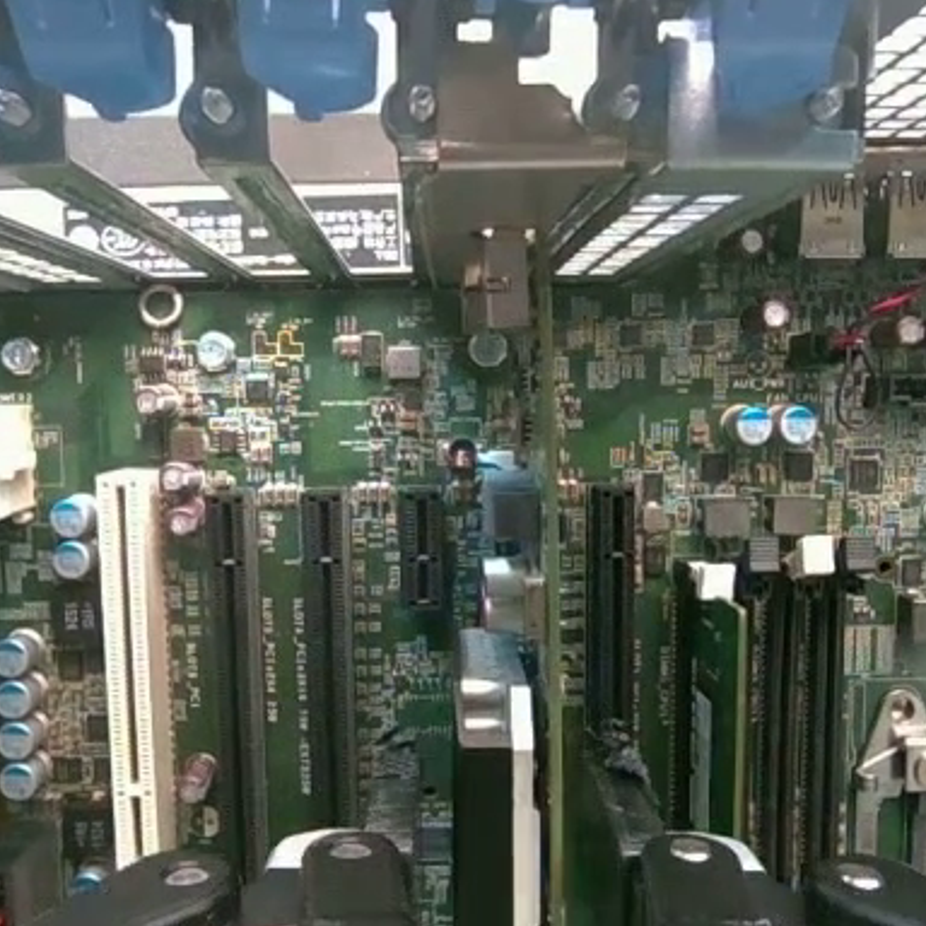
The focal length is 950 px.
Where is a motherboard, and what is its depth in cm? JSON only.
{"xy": [338, 411], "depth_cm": 20.6}
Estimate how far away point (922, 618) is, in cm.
20.9
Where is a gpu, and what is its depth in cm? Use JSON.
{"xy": [493, 845], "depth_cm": 13.8}
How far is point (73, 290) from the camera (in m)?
0.20
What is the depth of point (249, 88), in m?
0.09
